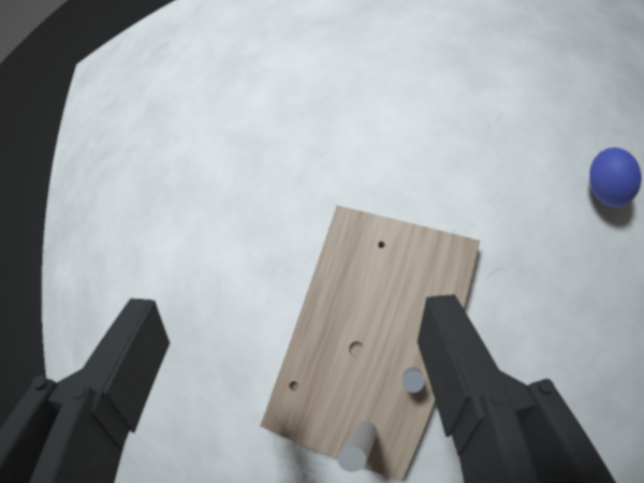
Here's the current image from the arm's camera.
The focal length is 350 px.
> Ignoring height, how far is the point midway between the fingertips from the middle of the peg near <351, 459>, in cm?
6.3cm.
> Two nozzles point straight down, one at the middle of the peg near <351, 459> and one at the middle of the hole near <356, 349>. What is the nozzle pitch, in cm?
5.0cm.
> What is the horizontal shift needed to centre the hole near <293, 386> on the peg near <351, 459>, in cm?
5.1cm.
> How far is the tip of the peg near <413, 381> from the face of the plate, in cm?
2.2cm.
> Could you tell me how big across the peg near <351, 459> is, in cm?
1.3cm.
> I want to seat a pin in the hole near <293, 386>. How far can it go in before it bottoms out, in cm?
0.6cm.
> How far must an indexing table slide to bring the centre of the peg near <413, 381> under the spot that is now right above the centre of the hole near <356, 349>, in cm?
3.7cm.
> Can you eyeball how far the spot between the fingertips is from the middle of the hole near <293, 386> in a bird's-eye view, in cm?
4.4cm.
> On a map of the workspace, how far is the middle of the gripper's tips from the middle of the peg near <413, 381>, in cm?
5.1cm.
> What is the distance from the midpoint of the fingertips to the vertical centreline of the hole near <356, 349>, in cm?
1.5cm.
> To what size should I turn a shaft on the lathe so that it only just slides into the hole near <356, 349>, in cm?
0.9cm.
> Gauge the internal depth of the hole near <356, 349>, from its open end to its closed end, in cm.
0.4cm.
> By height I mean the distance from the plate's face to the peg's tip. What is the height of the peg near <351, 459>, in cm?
5.1cm.
